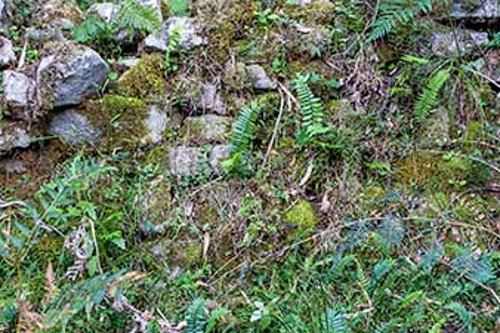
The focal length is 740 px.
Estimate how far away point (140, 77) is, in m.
3.640
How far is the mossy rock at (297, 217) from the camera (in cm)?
342.4
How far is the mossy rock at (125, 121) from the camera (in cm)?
358.0
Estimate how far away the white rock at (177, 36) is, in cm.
371.9
